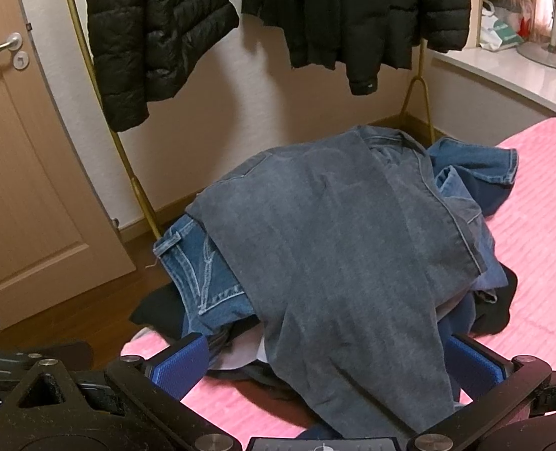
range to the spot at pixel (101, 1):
61 centimeters
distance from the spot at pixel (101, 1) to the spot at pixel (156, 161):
87 centimeters
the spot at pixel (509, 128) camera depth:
142 centimeters
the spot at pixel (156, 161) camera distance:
145 centimeters
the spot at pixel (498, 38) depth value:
152 centimeters
